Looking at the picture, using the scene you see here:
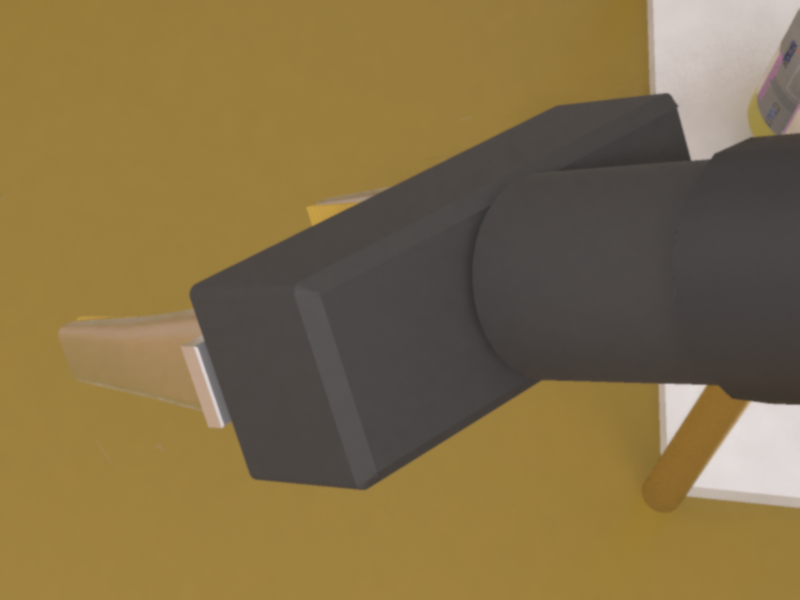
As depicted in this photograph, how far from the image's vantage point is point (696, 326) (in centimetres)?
37.8

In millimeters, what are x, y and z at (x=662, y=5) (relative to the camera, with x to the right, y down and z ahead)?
(133, -149, 1004)

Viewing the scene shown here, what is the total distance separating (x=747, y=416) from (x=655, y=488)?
0.063 metres

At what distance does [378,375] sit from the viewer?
41.2 cm

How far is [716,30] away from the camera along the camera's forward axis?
1.001m

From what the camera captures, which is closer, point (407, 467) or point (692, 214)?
point (692, 214)

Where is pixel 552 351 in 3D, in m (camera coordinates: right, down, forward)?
(0.032, 0.011, 0.417)

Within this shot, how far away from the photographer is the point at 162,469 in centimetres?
84.7

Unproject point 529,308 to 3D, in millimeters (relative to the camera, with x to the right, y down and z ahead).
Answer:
(27, 2, 415)

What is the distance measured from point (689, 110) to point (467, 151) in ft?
1.675

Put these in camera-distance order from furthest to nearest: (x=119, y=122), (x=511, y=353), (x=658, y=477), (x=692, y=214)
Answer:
(x=119, y=122)
(x=658, y=477)
(x=511, y=353)
(x=692, y=214)

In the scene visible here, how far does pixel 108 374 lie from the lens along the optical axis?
19.24 inches

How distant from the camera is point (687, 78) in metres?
0.983

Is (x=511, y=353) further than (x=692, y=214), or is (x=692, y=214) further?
(x=511, y=353)

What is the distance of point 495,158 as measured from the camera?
464 millimetres

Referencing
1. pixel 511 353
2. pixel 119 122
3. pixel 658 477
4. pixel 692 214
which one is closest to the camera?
pixel 692 214

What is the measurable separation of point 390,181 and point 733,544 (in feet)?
0.763

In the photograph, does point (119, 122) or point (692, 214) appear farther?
point (119, 122)

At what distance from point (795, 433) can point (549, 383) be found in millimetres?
113

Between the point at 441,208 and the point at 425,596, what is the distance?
0.434 meters

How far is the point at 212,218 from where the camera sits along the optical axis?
913 mm

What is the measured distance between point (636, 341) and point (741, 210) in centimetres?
4.0

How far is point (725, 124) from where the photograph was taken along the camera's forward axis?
0.973 meters
